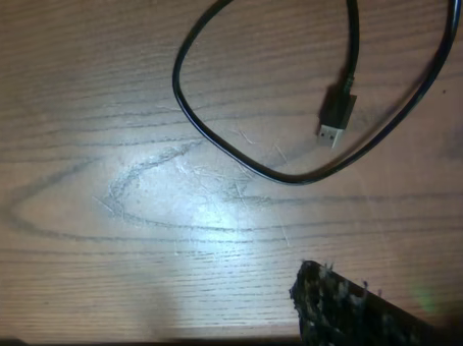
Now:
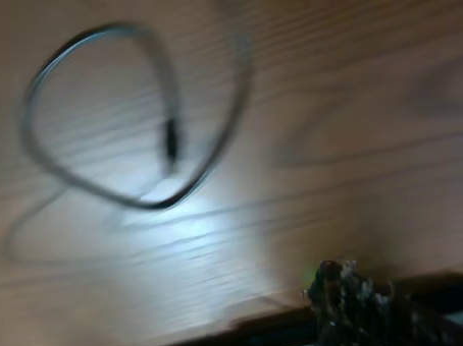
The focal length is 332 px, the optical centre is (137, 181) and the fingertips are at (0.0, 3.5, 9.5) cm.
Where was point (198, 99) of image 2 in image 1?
[383, 61]
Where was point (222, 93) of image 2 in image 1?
[415, 58]
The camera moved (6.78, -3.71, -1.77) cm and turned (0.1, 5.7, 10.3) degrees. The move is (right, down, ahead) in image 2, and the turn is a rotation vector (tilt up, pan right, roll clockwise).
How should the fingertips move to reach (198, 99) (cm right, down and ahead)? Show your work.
In image 1: (383, 61)
Lens distortion: small
Without the rotation = (383, 61) rotated by (-0.1, -5.7, -10.3) degrees = (312, 32)
Parallax in x = 312 − 198 = 114 px
Pixels from centre = 312 − 137 = 175 px
Depth = (focal length × move right − pixels from centre × move ahead) ÷ parallax = (332 × 6.78 − 175 × (-1.77)) ÷ 114 = (2250.96 − (-309.75)) ÷ 114 = 2560.71 ÷ 114 = 22.5 cm
Right of the camera = (x − centre x) × depth ÷ focal length = (198 − 137) × 22.5 ÷ 332 = 4.1 cm
Down from the camera = (y − centre y) × depth ÷ focal length = (99 − 181) × 22.5 ÷ 332 = -5.6 cm
From the fingertips = (right, down, depth) − fingertips = (4.1, -5.6, 22.5) − (0.0, 3.5, 9.5) = (4.1, -9.1, 13.0) cm
Between the fingers? no
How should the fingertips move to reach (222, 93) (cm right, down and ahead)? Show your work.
In image 1: (415, 58)
Lens distortion: small
Without the rotation = (415, 58) rotated by (-0.1, -5.7, -10.3) degrees = (339, 26)
Parallax in x = 339 − 222 = 117 px
Pixels from centre = 339 − 137 = 202 px
Depth = (focal length × move right − pixels from centre × move ahead) ÷ parallax = (332 × 6.78 − 202 × (-1.77)) ÷ 117 = (2250.96 − (-357.54)) ÷ 117 = 2608.5 ÷ 117 = 22.3 cm
Right of the camera = (x − centre x) × depth ÷ focal length = (222 − 137) × 22.3 ÷ 332 = 5.7 cm
Down from the camera = (y − centre y) × depth ÷ focal length = (93 − 181) × 22.3 ÷ 332 = -5.9 cm
From the fingertips = (right, down, depth) − fingertips = (5.7, -5.9, 22.3) − (0.0, 3.5, 9.5) = (5.7, -9.4, 12.8) cm
Between the fingers? no
